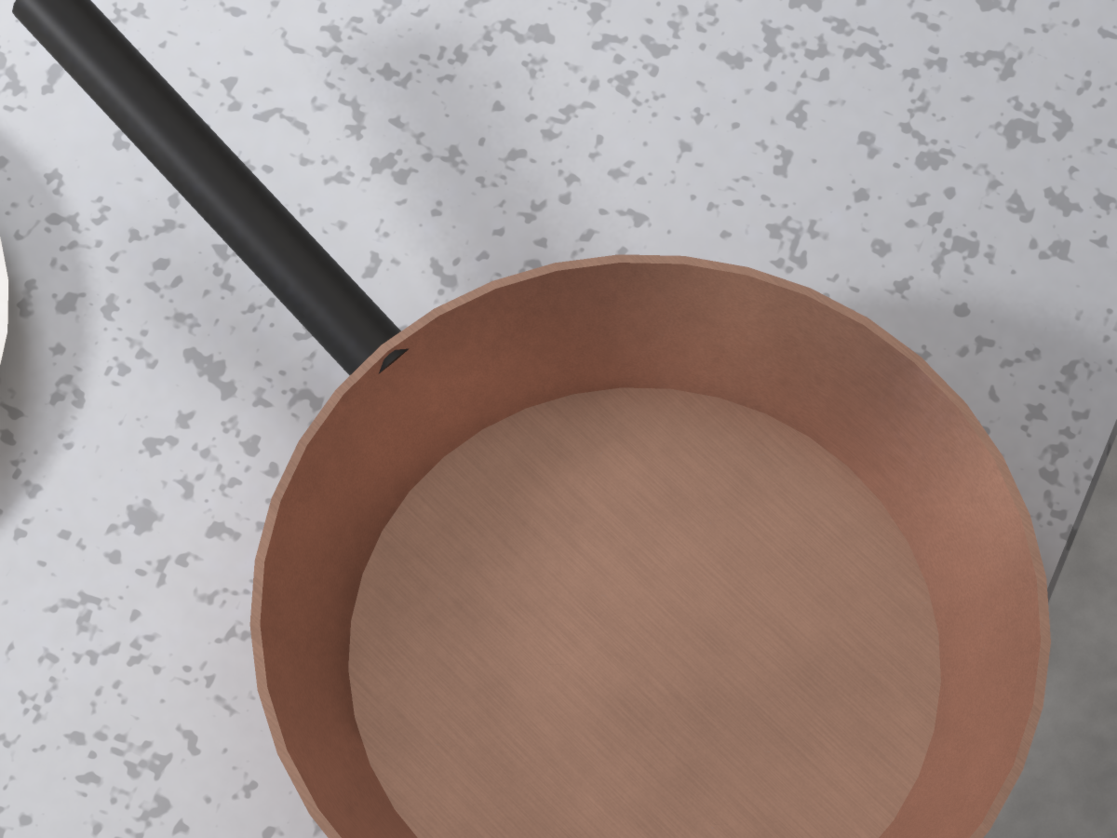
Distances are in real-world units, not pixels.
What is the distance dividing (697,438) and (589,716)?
0.103 meters

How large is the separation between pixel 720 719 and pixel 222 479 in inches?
7.07

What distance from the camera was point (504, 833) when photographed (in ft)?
2.660

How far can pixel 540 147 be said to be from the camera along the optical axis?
925 millimetres

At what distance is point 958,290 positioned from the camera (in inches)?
35.51

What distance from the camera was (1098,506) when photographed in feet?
6.140

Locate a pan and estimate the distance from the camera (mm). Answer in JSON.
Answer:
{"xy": [615, 544], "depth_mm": 854}

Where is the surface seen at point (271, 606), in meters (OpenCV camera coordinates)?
(-0.086, 0.056, 0.803)

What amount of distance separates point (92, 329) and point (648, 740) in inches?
9.20

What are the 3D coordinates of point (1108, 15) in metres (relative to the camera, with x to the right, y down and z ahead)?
(0.196, -0.144, 0.953)

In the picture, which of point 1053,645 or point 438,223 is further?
point 1053,645

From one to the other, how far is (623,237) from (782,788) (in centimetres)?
20.2

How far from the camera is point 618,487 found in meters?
0.863

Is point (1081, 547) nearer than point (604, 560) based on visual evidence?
No

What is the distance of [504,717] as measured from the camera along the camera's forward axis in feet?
2.715

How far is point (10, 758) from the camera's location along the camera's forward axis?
82.4cm

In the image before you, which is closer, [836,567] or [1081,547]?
[836,567]

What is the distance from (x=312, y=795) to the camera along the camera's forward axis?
77.3 centimetres
